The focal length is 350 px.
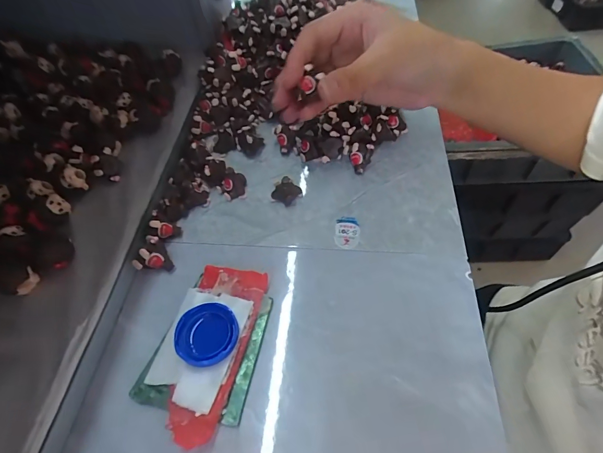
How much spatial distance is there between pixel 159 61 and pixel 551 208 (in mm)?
986

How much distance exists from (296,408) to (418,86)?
0.228 metres

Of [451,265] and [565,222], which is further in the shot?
[565,222]

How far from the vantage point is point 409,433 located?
190mm

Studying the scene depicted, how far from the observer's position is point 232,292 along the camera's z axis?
239 millimetres

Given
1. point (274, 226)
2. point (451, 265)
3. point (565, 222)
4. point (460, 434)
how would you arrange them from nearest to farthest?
point (460, 434) < point (451, 265) < point (274, 226) < point (565, 222)

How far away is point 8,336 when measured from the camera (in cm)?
21.6

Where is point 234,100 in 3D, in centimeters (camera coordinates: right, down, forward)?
(-6.3, -12.0, 33.5)

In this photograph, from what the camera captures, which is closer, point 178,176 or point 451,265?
point 451,265

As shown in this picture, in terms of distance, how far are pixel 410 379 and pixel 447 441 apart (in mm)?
34

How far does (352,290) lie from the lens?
239 mm

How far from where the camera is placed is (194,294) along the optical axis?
23.9 centimetres

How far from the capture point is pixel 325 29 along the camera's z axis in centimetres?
24.3

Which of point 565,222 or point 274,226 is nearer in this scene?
point 274,226

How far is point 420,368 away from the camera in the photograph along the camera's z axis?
0.683ft

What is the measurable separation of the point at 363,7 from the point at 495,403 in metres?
0.263

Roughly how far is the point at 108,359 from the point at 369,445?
0.548 ft

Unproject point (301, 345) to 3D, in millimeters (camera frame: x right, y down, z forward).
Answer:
(0, 73, 217)

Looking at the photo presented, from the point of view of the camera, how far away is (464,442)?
0.186 m

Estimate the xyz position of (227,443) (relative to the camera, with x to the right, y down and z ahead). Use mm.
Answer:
(-40, 117, 190)

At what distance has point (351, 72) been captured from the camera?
233 mm

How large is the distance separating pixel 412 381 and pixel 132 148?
285 mm

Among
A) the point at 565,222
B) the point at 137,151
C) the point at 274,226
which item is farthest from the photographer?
the point at 565,222
